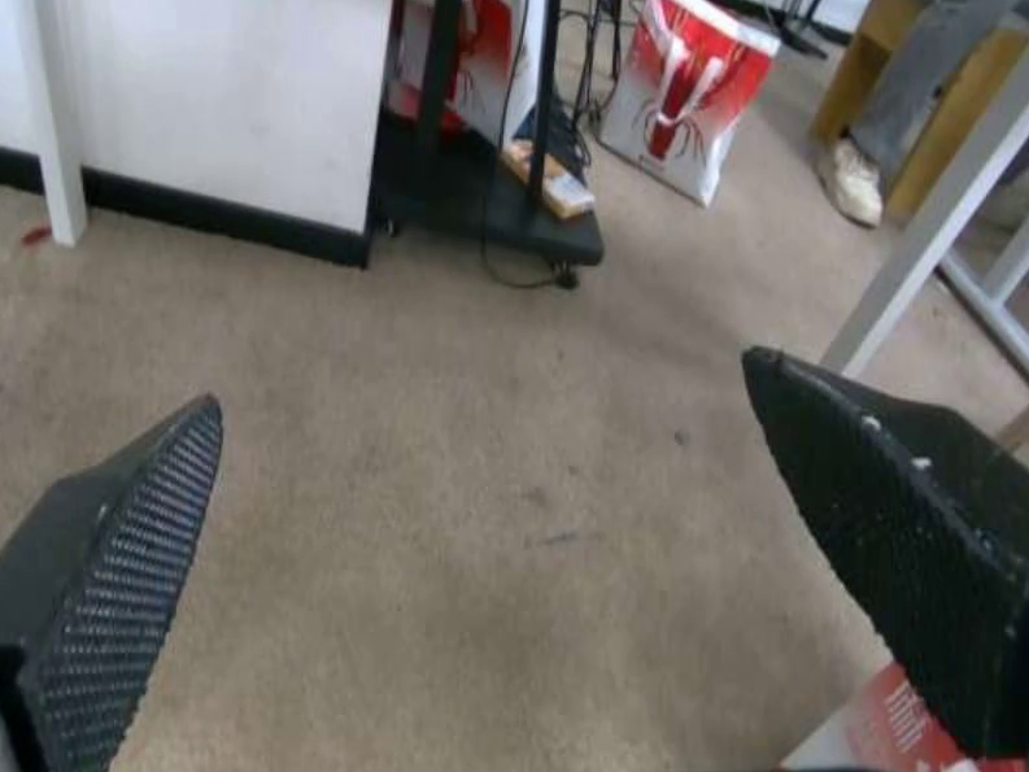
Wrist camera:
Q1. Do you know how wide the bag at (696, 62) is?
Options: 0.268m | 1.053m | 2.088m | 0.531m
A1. 0.268m

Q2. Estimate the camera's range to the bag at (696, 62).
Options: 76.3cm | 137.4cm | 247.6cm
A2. 137.4cm

